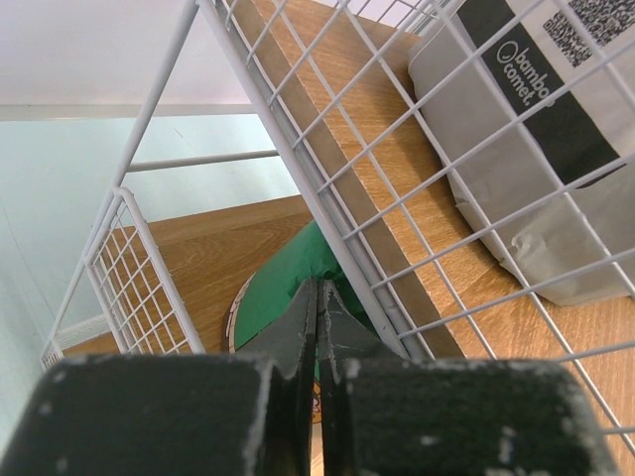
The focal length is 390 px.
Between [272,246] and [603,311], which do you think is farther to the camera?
[272,246]

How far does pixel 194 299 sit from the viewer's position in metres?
0.237

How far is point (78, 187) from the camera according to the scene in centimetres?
48.2

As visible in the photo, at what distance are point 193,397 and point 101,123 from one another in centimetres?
61.0

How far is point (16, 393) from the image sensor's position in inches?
14.00

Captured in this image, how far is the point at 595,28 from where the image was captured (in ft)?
0.263

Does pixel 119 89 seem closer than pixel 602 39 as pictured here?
No

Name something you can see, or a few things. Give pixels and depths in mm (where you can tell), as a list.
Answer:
- grey roll (541, 129): 89 mm
- green roll (273, 290)

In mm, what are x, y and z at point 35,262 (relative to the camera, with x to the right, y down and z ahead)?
(-297, 23, 414)

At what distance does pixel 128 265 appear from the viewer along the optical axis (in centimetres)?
19.8

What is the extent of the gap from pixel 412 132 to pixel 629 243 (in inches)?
2.48

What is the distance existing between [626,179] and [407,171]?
0.164ft

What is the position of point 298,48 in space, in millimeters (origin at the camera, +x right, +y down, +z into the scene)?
(-4, -49, 100)

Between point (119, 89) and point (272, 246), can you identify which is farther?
point (119, 89)

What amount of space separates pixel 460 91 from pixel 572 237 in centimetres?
4.8

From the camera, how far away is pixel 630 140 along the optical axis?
0.077 metres

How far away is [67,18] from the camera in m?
0.416

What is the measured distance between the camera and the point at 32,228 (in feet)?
1.406
